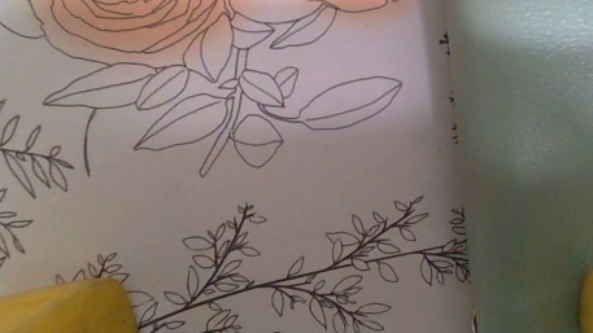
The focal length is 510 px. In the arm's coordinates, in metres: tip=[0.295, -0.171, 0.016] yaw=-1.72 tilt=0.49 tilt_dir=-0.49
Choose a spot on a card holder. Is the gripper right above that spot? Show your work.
Card holder: at (587, 52)
Where the gripper would land: (362, 281)
Error right in the image ≈ 0.036 m
Error up in the image ≈ 0.043 m
Image right, in the arm's axes = (cos(yaw), sin(yaw)) = (cos(-1.72), sin(-1.72)) = (-0.149, -0.989)
Image up, in the arm's axes = (-sin(yaw), cos(yaw)) = (0.989, -0.149)
Move = error right × image right + error up × image up = 0.036 × (-0.149, -0.989) + 0.043 × (0.989, -0.149) = (0.037, -0.042) m
Target = tip + move = (0.295, -0.171) + (0.037, -0.042) = (0.332, -0.213) m
Distance to move = √(0.037² + (-0.042)²) = 0.056 m
Lined up (within 0.02 m)? 0.056 ≥ 0.02, so no
